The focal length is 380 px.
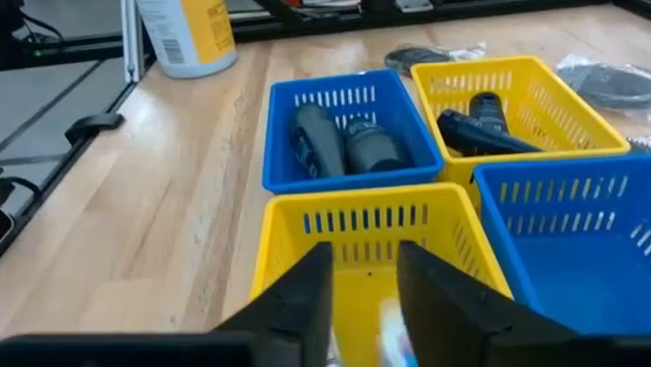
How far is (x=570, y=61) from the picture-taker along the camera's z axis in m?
0.427

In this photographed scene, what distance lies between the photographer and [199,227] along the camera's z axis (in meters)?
0.291

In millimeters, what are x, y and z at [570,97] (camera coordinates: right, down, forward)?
(181, -63, 279)

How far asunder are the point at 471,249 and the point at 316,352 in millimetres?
140

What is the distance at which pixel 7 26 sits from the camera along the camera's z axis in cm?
59.2

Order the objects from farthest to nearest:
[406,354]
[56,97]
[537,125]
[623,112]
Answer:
[56,97], [623,112], [537,125], [406,354]

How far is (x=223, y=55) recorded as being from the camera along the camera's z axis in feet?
1.718

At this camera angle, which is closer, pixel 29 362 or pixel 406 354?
pixel 29 362

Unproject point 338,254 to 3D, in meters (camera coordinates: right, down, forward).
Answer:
(0.008, 0.045, 0.238)

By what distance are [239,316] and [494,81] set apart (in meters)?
0.351

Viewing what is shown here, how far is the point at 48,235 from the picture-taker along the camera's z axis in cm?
30.0

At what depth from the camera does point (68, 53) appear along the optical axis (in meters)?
0.619

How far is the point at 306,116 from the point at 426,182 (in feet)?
0.421

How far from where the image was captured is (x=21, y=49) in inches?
24.05

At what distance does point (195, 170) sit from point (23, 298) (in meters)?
0.158

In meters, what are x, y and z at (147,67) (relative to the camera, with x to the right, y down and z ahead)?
(-0.266, -0.173, 0.568)

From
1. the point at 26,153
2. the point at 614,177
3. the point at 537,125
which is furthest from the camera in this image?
the point at 26,153

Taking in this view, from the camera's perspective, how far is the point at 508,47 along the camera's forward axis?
1.647 feet

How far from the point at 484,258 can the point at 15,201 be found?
384mm

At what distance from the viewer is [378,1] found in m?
0.593

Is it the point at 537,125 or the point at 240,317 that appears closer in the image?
the point at 240,317

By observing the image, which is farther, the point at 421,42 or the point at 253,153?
the point at 421,42

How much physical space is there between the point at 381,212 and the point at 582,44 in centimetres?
44.3
